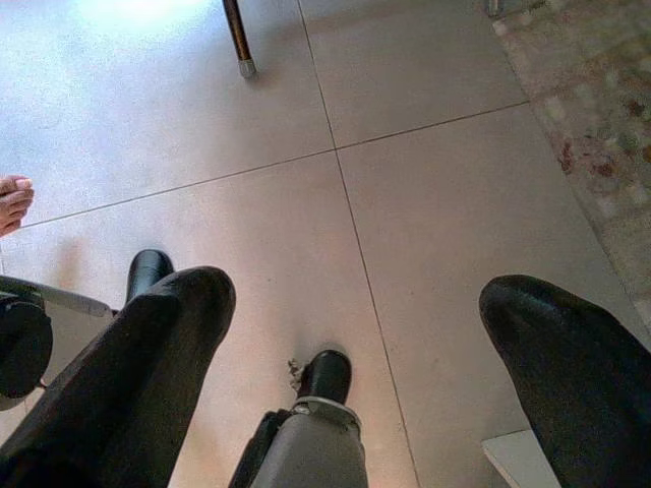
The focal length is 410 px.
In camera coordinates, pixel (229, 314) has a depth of 10.7 cm.
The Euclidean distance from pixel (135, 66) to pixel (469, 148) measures 56.8 cm.
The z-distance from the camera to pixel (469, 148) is 64.9 cm.
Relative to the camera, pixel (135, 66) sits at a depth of 68.3 cm.
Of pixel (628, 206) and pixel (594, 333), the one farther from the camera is pixel (628, 206).
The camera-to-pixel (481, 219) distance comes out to 63.6 cm.
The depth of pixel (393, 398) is 62.1 cm.
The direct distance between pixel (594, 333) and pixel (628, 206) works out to 70.9 cm.
